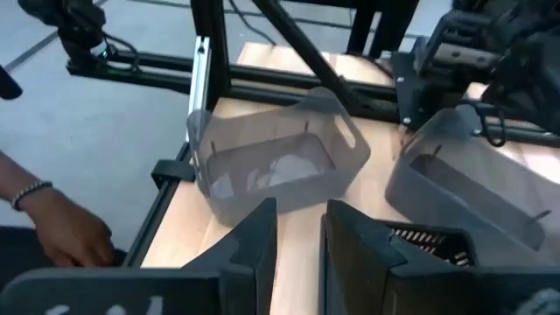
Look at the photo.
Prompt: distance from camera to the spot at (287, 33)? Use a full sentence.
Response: The depth of the spot at (287, 33) is 382 millimeters.

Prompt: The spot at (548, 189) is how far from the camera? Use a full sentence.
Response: Along the camera's viewing axis, the spot at (548, 189) is 392 millimeters out.

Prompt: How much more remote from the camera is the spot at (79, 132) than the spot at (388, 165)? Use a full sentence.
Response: Behind the spot at (388, 165), at a greater camera distance, sits the spot at (79, 132), by 1102 millimeters.

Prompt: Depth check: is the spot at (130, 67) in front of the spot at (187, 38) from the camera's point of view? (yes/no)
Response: yes

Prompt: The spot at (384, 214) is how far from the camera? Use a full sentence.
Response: The camera depth at the spot at (384, 214) is 361 millimeters.

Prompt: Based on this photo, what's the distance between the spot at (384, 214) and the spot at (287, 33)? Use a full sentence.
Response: The distance separating the spot at (384, 214) and the spot at (287, 33) is roughly 271 millimeters.

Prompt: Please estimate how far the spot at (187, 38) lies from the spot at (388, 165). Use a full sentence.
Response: From the spot at (187, 38) to the spot at (388, 165) it is 2084 millimeters.

